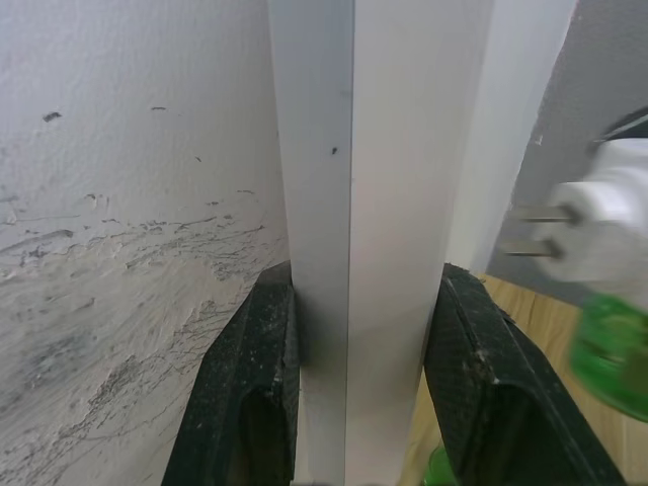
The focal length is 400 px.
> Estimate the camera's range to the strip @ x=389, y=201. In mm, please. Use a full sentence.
The distance between the camera and the strip @ x=389, y=201 comes out to 64 millimetres.
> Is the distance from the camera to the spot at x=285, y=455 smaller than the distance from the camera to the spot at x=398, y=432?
yes
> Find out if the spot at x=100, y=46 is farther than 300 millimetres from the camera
no
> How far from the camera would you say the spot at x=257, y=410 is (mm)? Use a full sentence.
From the viewpoint of this photo, the spot at x=257, y=410 is 62 millimetres away.
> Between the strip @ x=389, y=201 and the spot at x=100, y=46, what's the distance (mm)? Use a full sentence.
Measured in 3D, the distance from the strip @ x=389, y=201 to the spot at x=100, y=46 is 113 millimetres.
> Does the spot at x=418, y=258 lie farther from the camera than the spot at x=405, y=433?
no
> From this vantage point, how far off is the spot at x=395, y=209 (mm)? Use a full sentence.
Seen from the camera, the spot at x=395, y=209 lies at a depth of 64 millimetres.
